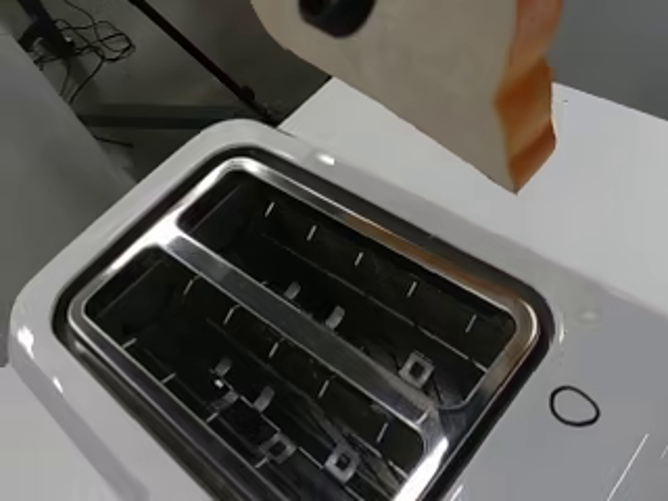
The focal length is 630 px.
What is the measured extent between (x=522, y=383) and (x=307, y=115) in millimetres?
496

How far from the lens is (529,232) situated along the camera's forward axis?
49.5 centimetres

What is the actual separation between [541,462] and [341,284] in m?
0.120

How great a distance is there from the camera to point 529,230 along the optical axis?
496 millimetres

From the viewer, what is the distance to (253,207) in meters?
0.280

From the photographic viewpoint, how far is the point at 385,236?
23.1 centimetres

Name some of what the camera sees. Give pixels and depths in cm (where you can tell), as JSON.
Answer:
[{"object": "bread", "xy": [418, 63]}, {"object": "toaster", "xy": [63, 314], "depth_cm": 24.7}]

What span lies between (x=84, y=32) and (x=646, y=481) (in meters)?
2.692

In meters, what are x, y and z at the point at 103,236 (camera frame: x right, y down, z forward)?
(-0.095, -0.006, 0.259)

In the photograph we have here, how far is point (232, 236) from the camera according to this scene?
284 mm

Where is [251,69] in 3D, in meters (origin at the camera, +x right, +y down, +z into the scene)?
(-0.274, -0.582, 2.044)

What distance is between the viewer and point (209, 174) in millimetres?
271

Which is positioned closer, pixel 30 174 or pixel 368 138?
pixel 368 138

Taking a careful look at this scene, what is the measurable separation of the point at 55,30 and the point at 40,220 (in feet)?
4.990

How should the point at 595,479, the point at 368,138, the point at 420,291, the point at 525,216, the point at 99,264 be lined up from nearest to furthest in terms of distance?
the point at 595,479 < the point at 420,291 < the point at 99,264 < the point at 525,216 < the point at 368,138

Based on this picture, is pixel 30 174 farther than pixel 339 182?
Yes

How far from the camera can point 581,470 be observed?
0.165 meters

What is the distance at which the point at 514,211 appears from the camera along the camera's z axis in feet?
1.673
